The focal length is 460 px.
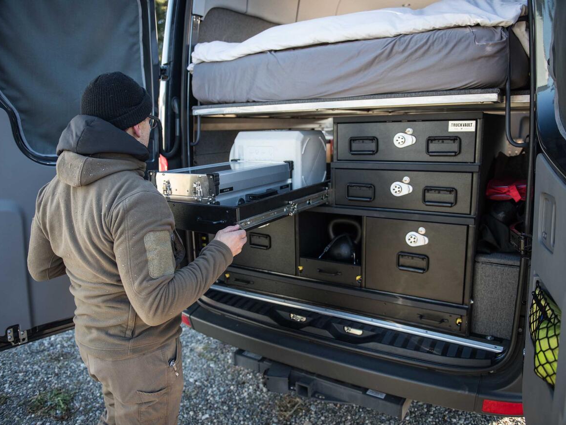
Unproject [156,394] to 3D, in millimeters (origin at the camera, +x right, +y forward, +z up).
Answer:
(-466, 1677, -669)

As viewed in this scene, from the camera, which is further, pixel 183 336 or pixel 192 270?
pixel 183 336

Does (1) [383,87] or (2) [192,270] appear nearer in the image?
(2) [192,270]

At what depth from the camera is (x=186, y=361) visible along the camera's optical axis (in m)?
3.14

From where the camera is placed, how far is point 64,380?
290 cm

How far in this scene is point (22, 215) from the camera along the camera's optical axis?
2.11 metres

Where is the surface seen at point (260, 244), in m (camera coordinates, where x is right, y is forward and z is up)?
(-0.14, 2.79, -0.19)

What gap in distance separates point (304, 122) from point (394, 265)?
186 cm

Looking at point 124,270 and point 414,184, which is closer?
point 124,270

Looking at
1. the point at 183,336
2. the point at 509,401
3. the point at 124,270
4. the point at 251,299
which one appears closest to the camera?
the point at 124,270

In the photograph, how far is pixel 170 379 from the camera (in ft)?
5.69

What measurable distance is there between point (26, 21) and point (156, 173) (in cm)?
91

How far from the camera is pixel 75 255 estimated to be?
5.25 ft

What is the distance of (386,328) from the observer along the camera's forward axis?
2338mm

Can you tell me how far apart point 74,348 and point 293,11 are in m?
3.04

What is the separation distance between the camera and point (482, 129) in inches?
83.7

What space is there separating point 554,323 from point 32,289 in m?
2.16

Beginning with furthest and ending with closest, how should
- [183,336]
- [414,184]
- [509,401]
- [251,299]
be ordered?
1. [183,336]
2. [251,299]
3. [414,184]
4. [509,401]

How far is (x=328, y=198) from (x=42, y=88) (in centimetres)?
155

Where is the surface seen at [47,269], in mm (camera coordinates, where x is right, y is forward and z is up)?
(-972, 1874, -233)

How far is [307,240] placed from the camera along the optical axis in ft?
8.96

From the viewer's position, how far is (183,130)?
2.80 metres

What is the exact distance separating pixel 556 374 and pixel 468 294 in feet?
3.63
